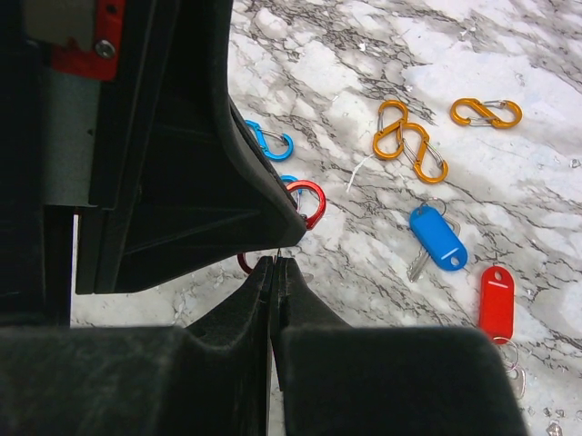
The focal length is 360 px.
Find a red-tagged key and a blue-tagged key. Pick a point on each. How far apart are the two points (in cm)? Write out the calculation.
Red-tagged key: at (497, 286), depth ≈ 22.6 cm
Blue-tagged key: at (429, 226), depth ≈ 24.0 cm
Difference across the image ≈ 5.4 cm
Depth difference = 24.0 - 22.6 = 1.4 cm
Straight-line distance = √(difference across the image² + depth difference²) = √(5.4² + 1.4²) = 5.6 cm
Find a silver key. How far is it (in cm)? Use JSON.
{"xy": [416, 265], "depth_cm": 23.7}
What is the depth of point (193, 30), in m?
0.062
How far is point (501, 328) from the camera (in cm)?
21.7
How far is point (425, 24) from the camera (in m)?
0.304
